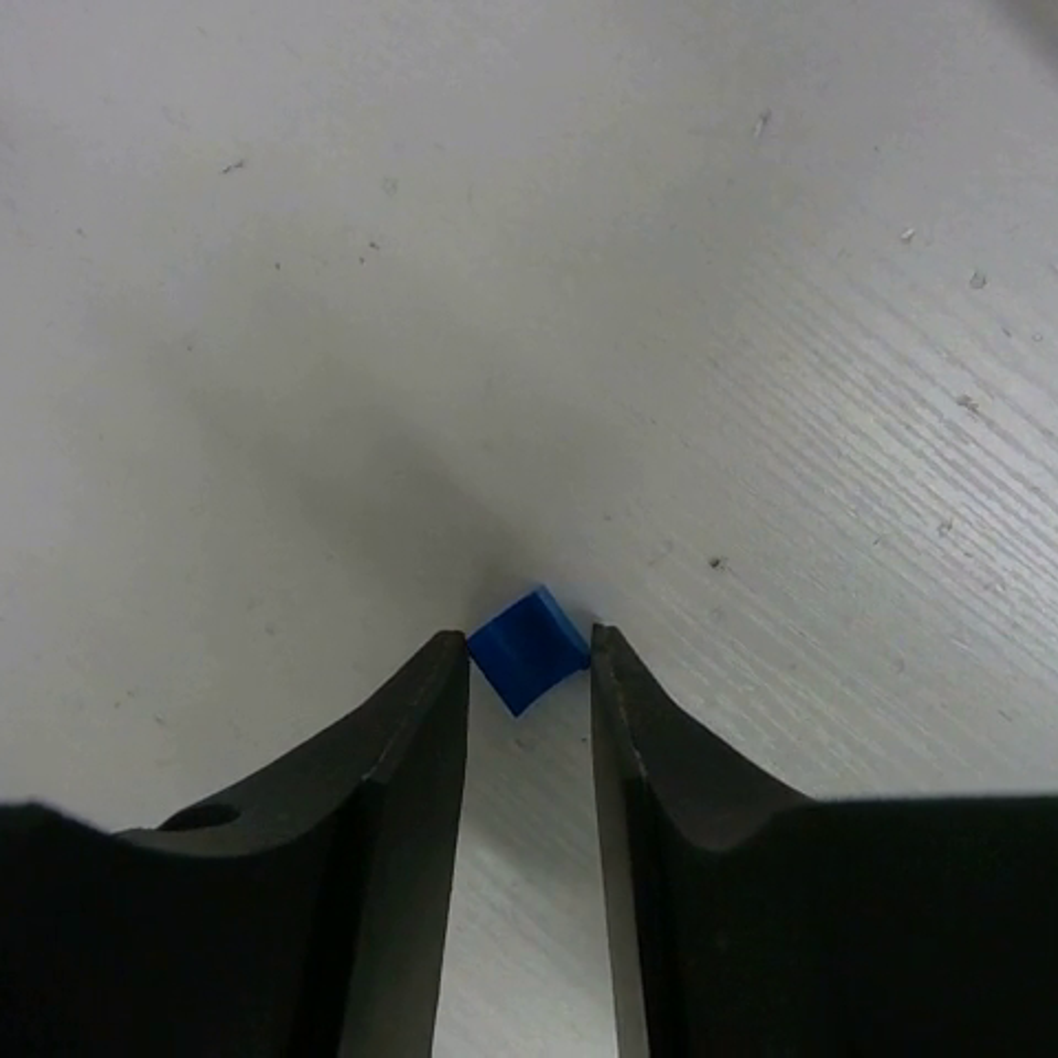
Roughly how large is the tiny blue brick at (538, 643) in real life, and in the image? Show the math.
True size ≈ 1.8 cm
Edge pixels: (487, 679), (570, 621)
Size in pixels = √((570 − 487)² + (679 − 621)²) = 101 px
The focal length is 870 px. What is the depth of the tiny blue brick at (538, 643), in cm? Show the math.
Depth = focal length × true size ÷ size in pixels = 870 × 1.8 ÷ 101 = 15.5 cm
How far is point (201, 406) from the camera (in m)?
0.16
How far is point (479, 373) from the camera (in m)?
0.15
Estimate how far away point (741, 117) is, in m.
0.14
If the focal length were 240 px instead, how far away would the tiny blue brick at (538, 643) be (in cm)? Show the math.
Depth = focal length × true size ÷ size in pixels = 240 × 1.8 ÷ 101 = 4.3 cm
